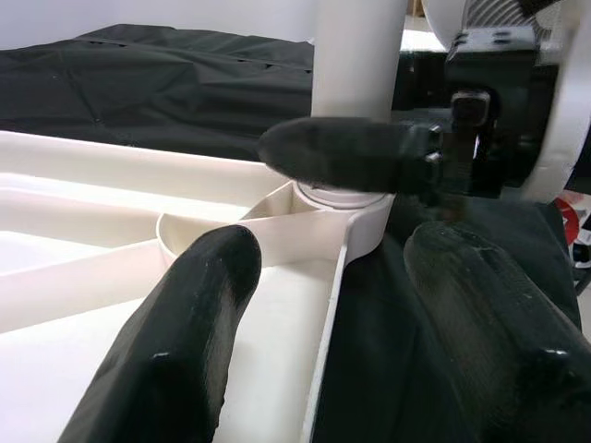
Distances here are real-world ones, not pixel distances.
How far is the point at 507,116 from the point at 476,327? 8.6 cm.
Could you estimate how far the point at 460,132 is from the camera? 12.8 cm.
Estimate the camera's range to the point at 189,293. 6.4 cm.
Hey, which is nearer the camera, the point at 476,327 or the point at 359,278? The point at 476,327.
